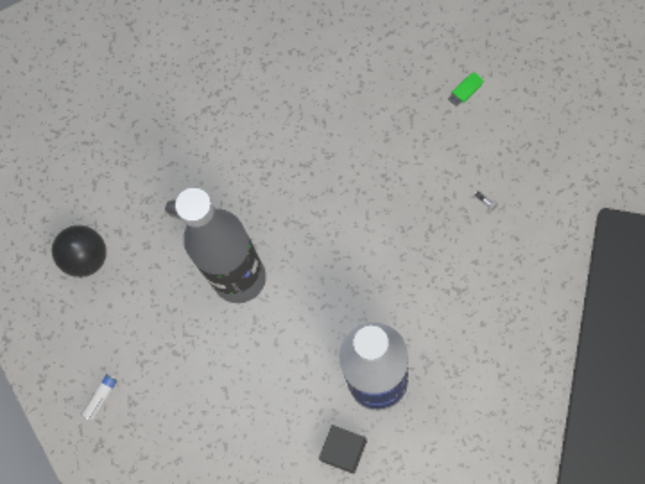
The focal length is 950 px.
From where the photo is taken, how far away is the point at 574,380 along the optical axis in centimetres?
98.5

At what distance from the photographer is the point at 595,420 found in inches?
38.17

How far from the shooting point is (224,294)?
3.369 feet

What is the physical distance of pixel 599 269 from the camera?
101.9 centimetres

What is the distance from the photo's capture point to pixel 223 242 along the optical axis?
90.3cm

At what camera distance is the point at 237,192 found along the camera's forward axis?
1.10 meters

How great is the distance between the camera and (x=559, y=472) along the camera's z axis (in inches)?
37.71

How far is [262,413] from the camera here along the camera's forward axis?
3.334 feet
